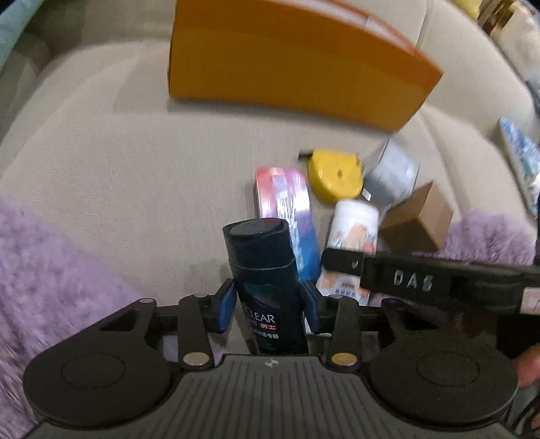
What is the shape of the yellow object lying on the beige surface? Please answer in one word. Round
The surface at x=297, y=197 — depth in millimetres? Roughly 208 millimetres
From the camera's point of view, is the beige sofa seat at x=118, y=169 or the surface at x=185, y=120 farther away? The surface at x=185, y=120
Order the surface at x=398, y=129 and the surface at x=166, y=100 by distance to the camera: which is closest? The surface at x=166, y=100
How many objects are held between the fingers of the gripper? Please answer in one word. One
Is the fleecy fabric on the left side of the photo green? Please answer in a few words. No, it is purple.
